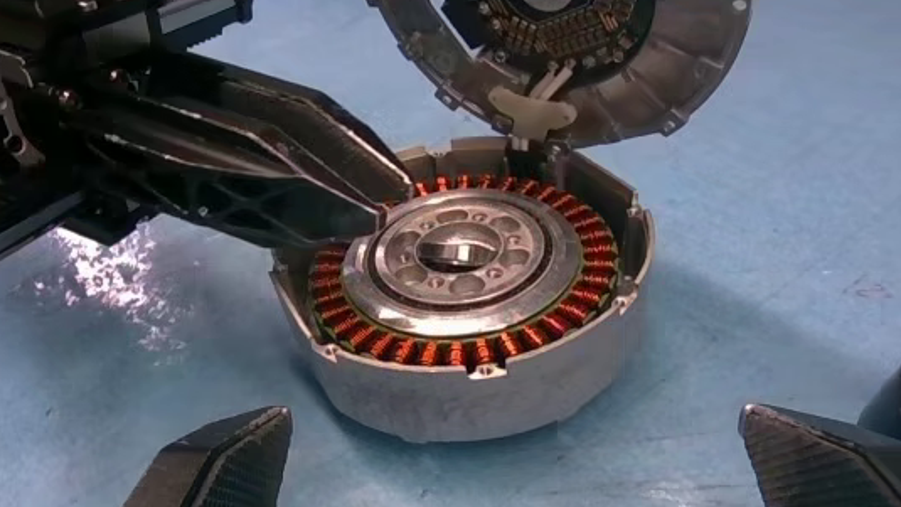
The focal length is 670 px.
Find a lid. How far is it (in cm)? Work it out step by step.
Position in the image: (581, 48)
Endpoints: (399, 47), (740, 47)
Size in pixels = 740 - 399 = 341 px
Actual size: about 8.7 cm
Depth = focal length * actual size / size in pixels = 670 * 8.7 / 341 = 17.1 cm
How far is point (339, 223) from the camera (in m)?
0.144
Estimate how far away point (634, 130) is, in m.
0.173
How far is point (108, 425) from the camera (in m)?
0.181
